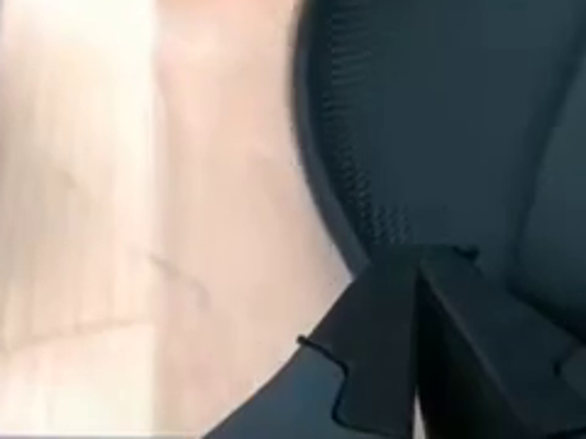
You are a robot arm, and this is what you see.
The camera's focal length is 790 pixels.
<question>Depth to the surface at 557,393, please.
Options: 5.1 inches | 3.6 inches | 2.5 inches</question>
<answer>2.5 inches</answer>
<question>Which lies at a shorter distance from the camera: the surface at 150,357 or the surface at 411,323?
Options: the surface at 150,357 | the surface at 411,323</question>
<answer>the surface at 411,323</answer>
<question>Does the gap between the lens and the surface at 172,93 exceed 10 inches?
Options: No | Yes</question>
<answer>No</answer>
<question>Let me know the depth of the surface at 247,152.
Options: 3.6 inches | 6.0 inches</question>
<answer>6.0 inches</answer>
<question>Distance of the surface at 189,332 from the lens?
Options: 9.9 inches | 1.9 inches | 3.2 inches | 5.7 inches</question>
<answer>5.7 inches</answer>
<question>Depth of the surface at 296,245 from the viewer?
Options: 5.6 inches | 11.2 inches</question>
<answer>5.6 inches</answer>
